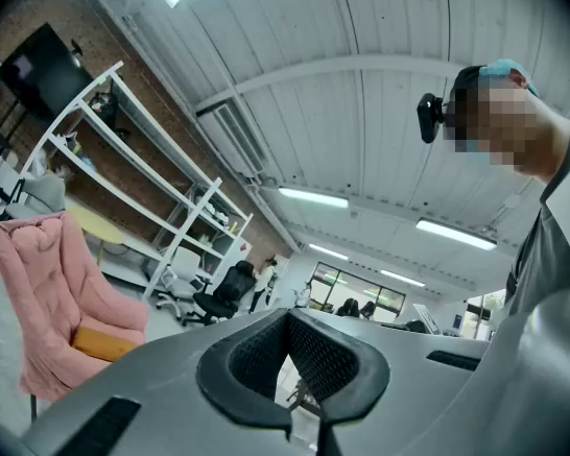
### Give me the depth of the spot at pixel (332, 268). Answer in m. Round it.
5.7 meters

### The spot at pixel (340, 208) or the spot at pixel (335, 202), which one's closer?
the spot at pixel (335, 202)

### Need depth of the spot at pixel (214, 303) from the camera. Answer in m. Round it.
1.9 meters

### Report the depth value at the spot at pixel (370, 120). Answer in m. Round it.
1.3 meters

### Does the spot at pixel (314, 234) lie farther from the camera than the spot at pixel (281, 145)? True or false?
true

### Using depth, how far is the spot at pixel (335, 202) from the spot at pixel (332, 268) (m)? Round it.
4.1 meters

